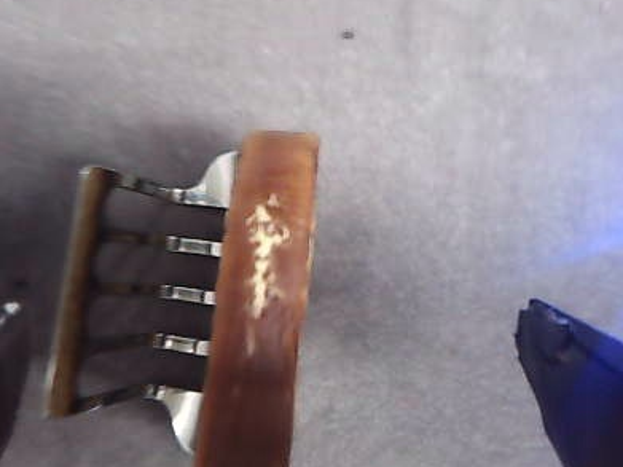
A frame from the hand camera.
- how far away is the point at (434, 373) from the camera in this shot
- Looks like 0.278 m.
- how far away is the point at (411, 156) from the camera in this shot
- Looks like 0.283 m.
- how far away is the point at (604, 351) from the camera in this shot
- Looks like 0.097 m.
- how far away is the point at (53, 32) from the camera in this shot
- Looks like 0.301 m.
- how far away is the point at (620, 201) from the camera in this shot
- Looks like 0.275 m.
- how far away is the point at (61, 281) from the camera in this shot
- Looks like 0.293 m.
